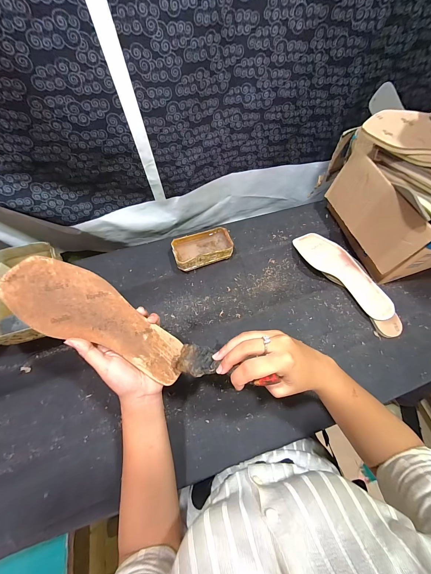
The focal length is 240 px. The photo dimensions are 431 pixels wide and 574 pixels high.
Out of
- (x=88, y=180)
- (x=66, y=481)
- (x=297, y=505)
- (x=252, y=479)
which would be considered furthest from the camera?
(x=88, y=180)

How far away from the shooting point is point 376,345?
1.511ft

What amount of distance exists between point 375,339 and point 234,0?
2.157 ft

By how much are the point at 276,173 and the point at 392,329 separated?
0.55 m

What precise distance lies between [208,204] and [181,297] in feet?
1.28

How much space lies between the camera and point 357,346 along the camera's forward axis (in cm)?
46.2

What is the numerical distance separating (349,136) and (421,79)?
33.2 cm

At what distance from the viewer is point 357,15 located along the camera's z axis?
439 mm

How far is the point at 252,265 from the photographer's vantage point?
1.825ft

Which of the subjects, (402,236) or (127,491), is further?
(402,236)

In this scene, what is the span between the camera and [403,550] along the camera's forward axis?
0.604 ft

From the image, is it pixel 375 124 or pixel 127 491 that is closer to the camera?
pixel 127 491

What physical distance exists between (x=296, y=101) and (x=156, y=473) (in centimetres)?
77.4

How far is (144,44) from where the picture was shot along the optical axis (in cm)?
39.7

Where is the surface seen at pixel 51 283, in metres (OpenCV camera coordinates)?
(-0.196, -0.005, 0.302)

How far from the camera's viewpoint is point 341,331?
1.561 feet

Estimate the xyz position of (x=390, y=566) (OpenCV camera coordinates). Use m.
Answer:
(0.132, 0.210, 0.177)

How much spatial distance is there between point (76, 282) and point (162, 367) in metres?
0.15

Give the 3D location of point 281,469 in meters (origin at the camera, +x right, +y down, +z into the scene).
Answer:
(0.087, 0.236, 0.312)

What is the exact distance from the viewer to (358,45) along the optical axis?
481 mm

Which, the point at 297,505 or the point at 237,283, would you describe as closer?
the point at 297,505

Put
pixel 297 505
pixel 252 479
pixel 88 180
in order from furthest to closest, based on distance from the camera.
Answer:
pixel 88 180 → pixel 252 479 → pixel 297 505

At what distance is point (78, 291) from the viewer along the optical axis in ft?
1.00
